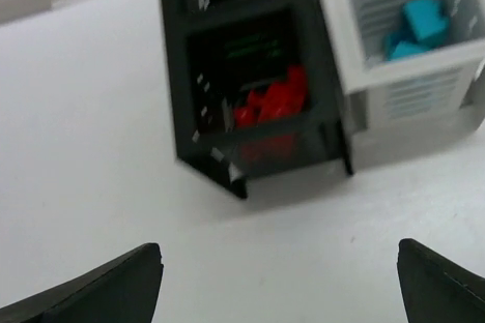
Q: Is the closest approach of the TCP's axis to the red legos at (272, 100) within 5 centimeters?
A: nope
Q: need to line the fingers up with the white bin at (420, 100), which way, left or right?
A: right
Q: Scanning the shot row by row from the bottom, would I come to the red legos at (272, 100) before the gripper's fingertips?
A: nope
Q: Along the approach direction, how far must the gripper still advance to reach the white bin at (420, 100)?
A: about 15.3 centimeters
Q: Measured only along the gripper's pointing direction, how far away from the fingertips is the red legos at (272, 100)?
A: about 18.6 centimeters
